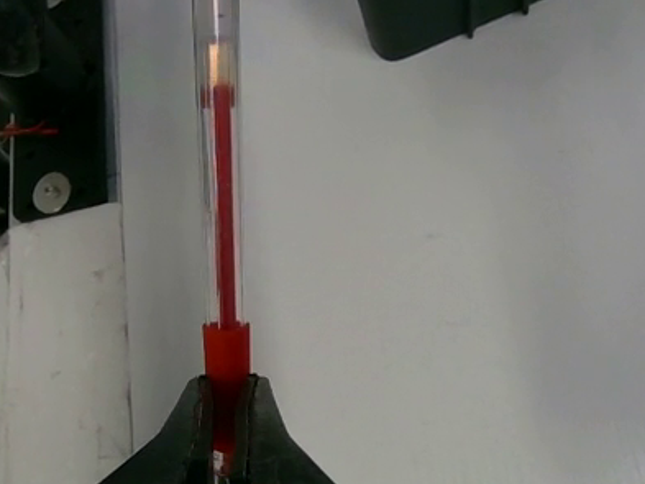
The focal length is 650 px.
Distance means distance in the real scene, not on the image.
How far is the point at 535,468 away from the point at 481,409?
0.037 m

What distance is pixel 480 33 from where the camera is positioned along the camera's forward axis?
41.0 cm

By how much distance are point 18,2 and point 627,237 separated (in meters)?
0.347

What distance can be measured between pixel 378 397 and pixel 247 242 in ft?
0.401

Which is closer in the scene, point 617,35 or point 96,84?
point 617,35

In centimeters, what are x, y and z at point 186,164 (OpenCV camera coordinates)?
(-8.9, -5.0, 42.2)

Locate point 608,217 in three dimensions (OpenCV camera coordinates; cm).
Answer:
(14.8, -1.2, 35.5)

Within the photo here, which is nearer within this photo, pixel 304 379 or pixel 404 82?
pixel 304 379

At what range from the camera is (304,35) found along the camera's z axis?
1.434ft

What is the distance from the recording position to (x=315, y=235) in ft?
1.266

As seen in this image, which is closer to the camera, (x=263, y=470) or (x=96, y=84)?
(x=263, y=470)

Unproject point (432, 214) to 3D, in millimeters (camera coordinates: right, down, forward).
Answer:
(61, -15, 376)

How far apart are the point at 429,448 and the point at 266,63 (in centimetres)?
26.3

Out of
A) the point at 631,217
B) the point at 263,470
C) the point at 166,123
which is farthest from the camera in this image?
the point at 166,123

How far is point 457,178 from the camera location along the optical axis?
380 mm

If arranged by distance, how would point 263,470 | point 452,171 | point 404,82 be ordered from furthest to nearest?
point 404,82
point 452,171
point 263,470

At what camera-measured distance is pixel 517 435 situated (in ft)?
1.068

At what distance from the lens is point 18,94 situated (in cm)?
41.1

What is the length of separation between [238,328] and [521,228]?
0.840 feet

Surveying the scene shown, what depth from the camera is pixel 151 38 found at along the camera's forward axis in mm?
465

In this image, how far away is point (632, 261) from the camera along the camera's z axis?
0.344 m

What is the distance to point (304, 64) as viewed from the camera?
429mm

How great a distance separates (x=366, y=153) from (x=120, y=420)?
0.217 meters
